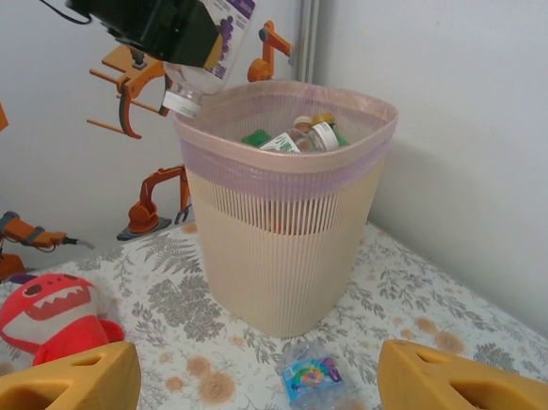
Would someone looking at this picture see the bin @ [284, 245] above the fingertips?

yes

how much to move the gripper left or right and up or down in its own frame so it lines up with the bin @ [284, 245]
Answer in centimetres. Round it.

3 right and 14 down

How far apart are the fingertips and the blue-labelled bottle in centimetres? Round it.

38

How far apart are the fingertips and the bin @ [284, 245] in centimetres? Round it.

34

